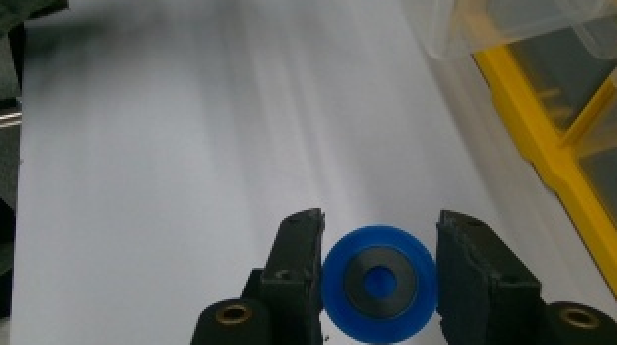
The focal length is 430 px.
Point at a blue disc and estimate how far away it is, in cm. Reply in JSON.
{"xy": [379, 268], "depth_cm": 8.8}
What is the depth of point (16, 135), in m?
1.102
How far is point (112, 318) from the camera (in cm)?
24.8
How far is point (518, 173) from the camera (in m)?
0.281
